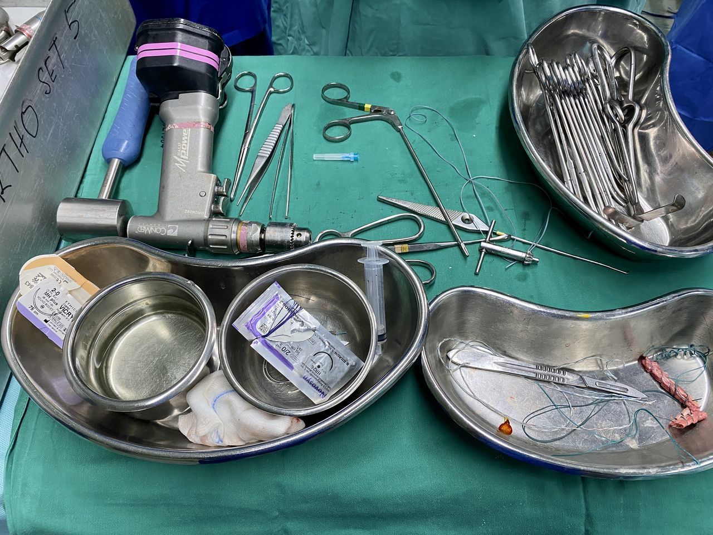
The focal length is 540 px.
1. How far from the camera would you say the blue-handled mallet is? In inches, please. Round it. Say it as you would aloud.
Nineteen inches
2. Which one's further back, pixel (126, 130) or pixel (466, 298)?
Pixel (126, 130)
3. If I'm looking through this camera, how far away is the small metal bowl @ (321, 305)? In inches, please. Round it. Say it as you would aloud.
Seventeen inches
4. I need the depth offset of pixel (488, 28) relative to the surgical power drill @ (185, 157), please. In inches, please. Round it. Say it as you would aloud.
Four inches
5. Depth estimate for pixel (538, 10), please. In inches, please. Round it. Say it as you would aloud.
Twenty-two inches
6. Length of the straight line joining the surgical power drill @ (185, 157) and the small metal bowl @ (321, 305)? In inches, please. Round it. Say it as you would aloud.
Seven inches
